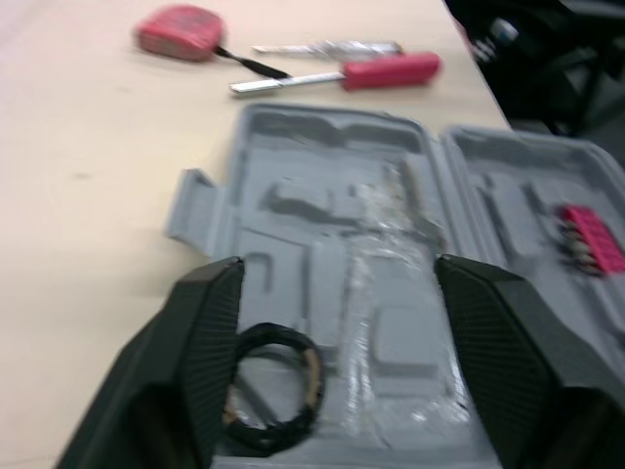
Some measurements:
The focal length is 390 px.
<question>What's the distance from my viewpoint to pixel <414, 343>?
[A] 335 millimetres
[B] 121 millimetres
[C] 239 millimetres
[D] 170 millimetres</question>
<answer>[D] 170 millimetres</answer>
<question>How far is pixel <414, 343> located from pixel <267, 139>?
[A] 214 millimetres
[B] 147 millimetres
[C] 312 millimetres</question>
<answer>[B] 147 millimetres</answer>
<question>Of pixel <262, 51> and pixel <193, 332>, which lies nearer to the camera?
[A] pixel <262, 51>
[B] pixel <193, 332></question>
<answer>[B] pixel <193, 332></answer>
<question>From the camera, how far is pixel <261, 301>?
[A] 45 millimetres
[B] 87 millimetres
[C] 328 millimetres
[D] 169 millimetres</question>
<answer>[D] 169 millimetres</answer>
